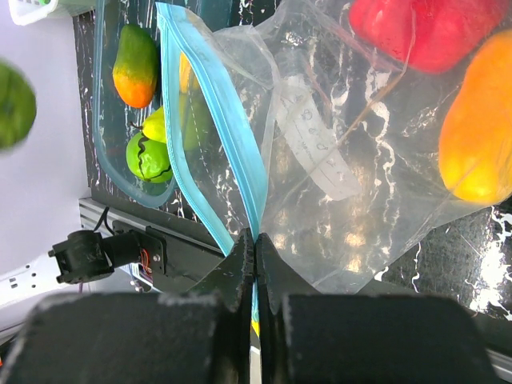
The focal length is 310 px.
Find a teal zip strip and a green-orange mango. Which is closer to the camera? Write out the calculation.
Teal zip strip: pixel (229, 124), depth: about 13.1 cm
Green-orange mango: pixel (134, 64), depth: about 47.4 cm
Compare the depths: 13.1 < 47.4
Closer to the camera: teal zip strip
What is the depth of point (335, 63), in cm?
31.6
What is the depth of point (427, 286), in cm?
29.4
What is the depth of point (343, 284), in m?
0.348
